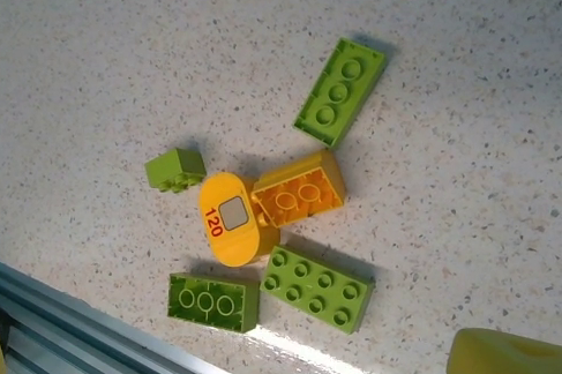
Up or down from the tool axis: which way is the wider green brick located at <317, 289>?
Down.

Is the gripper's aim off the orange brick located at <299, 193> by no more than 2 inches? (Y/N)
N.

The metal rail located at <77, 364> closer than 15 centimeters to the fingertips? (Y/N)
N.

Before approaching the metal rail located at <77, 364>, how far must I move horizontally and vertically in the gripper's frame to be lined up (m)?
Left by 0.130 meters and down by 0.256 meters.

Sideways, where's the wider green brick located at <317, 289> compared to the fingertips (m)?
Right by 0.059 meters.

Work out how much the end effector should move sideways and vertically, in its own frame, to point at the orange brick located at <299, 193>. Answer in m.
Right by 0.048 meters and down by 0.056 meters.

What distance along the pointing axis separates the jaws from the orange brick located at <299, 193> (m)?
0.178 meters.

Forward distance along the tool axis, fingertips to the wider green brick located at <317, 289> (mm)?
149 millimeters.

